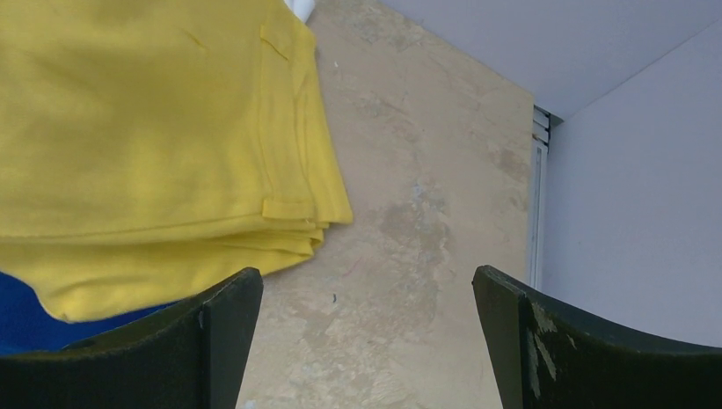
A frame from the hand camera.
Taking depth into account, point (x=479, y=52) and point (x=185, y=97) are 43.6 centimeters apart.
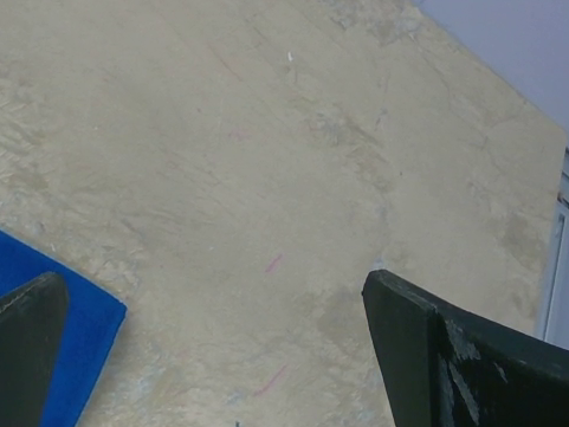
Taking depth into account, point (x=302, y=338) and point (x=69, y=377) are 14.7 centimeters apart.
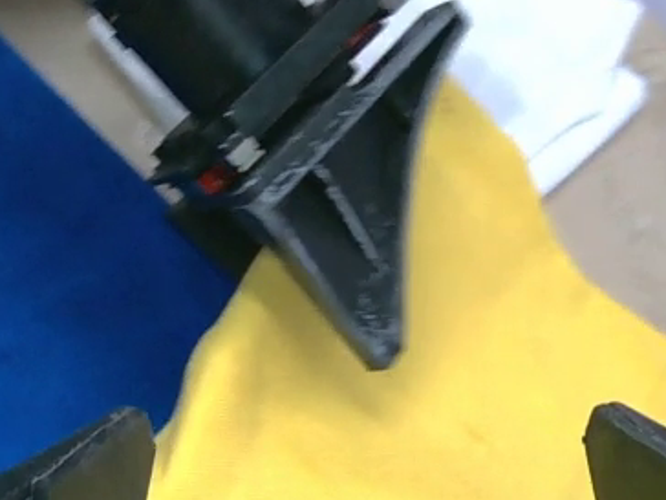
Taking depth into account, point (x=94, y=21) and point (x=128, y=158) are 6.9 centimeters apart.
